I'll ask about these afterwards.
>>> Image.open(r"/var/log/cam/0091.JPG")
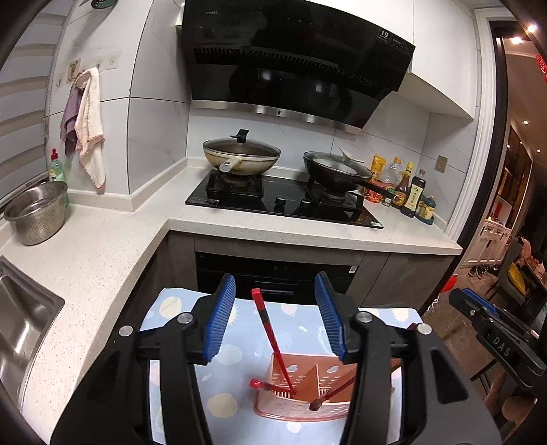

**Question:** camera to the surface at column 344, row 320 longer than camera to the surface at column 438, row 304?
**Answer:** No

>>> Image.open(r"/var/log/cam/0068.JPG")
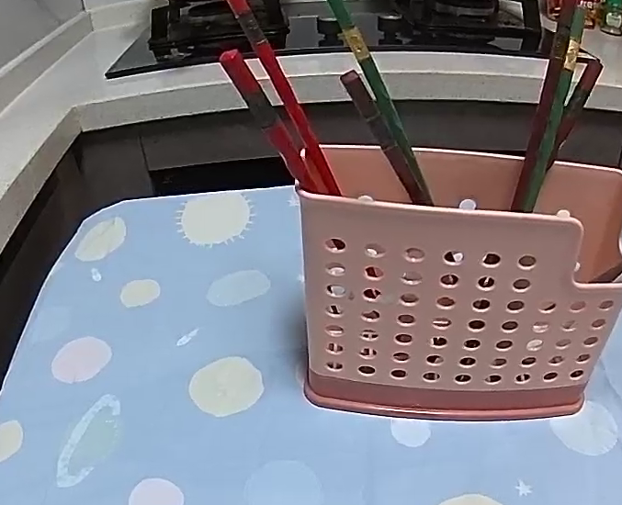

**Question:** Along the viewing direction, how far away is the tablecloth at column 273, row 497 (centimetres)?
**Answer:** 28.4cm or so.

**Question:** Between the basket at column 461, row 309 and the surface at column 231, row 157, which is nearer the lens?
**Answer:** The basket at column 461, row 309.

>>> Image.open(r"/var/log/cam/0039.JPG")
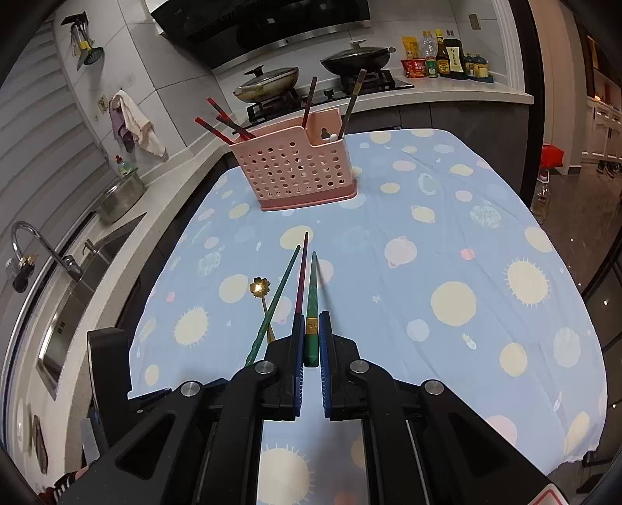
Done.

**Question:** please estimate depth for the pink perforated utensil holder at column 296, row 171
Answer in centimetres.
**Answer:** I'd say 37.3cm.

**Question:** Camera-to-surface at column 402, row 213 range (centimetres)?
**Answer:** Its depth is about 33.2cm.

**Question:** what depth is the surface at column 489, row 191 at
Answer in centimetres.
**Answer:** It's about 30.8cm away.

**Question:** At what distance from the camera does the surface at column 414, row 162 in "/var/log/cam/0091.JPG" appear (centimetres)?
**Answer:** Its depth is about 114.2cm.

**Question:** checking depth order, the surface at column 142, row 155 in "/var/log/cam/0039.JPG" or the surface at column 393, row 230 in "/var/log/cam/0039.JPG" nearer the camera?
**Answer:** The surface at column 393, row 230 in "/var/log/cam/0039.JPG" is in front.

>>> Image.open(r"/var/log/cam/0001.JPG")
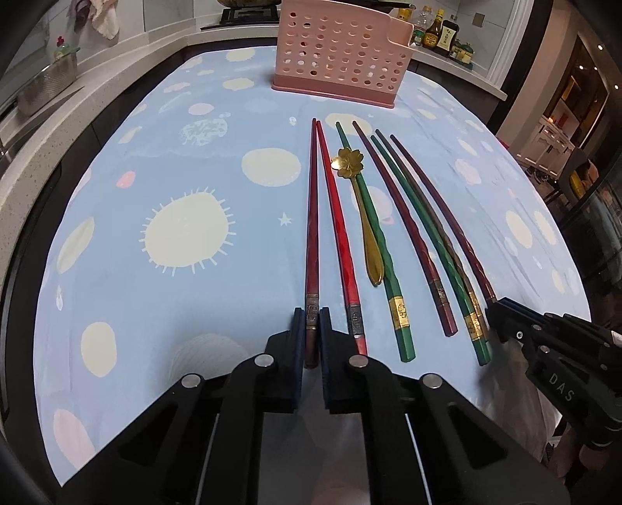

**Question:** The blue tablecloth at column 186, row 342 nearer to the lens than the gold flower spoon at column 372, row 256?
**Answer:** Yes

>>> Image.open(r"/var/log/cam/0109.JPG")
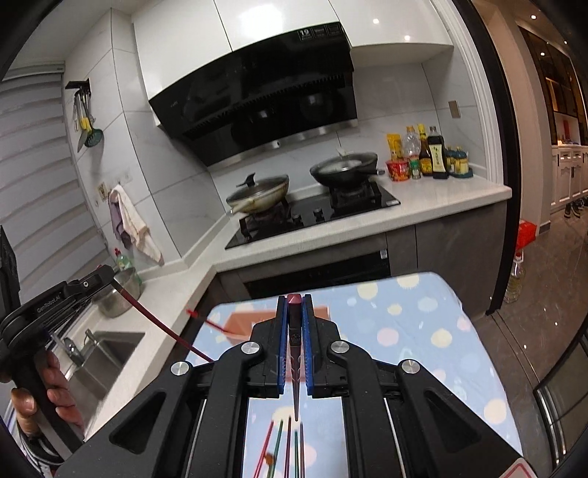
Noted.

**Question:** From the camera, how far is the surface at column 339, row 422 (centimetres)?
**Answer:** Roughly 28.8cm from the viewpoint.

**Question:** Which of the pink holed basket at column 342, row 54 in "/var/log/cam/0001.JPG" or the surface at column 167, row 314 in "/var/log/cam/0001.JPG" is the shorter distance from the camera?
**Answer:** The surface at column 167, row 314 in "/var/log/cam/0001.JPG" is closest.

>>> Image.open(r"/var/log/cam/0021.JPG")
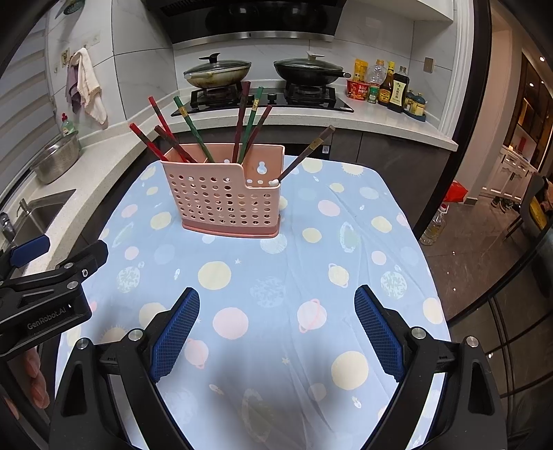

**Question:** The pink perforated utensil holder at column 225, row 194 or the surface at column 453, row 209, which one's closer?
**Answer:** The pink perforated utensil holder at column 225, row 194.

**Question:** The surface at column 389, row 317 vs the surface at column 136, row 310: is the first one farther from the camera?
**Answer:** No

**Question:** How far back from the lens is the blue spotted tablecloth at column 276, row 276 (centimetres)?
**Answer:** 32.1cm.

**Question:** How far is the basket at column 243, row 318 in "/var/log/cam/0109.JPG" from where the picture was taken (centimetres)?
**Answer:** Somewhere near 41.3cm.

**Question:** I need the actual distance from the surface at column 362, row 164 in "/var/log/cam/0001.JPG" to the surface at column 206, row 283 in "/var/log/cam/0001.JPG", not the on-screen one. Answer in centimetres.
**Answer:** About 15.0cm.

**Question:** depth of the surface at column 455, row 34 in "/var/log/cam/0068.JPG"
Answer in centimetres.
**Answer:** I'd say 86.9cm.

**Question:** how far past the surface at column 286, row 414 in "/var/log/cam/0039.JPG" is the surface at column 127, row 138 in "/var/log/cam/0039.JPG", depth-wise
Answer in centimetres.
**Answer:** The surface at column 127, row 138 in "/var/log/cam/0039.JPG" is farther by 62.7cm.

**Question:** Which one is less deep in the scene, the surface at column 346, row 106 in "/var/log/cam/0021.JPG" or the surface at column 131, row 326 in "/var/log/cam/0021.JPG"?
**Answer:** The closer one is the surface at column 131, row 326 in "/var/log/cam/0021.JPG".

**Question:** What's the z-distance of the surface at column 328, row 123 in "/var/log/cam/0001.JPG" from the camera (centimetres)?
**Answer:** About 23.7cm.

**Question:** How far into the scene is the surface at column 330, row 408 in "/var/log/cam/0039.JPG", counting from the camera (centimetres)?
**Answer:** That's 6.7cm.

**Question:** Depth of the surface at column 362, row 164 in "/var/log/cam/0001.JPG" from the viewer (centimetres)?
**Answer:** Looks like 18.8cm.

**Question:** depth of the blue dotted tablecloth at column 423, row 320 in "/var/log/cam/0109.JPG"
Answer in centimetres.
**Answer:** Roughly 41.6cm.

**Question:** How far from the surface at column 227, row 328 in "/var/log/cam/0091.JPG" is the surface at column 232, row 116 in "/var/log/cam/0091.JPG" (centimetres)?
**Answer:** Looks like 98.2cm.

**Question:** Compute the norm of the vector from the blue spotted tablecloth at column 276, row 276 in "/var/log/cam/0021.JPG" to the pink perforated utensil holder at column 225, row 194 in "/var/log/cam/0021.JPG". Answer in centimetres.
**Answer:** That's roughly 14.6cm.

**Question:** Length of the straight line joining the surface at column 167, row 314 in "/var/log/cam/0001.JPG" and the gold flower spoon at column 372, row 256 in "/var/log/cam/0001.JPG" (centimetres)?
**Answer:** About 13.2cm apart.

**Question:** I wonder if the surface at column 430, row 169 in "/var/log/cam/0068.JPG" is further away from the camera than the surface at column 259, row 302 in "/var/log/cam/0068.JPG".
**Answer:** No

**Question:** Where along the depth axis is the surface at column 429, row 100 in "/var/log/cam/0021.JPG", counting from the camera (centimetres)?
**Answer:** It's about 78.5cm away.

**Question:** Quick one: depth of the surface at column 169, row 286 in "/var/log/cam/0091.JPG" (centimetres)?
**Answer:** Roughly 66.3cm.

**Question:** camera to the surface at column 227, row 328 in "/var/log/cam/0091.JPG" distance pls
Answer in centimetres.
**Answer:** Looks like 36.2cm.

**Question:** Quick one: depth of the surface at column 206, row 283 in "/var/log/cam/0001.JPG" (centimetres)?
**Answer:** Its depth is about 13.0cm.

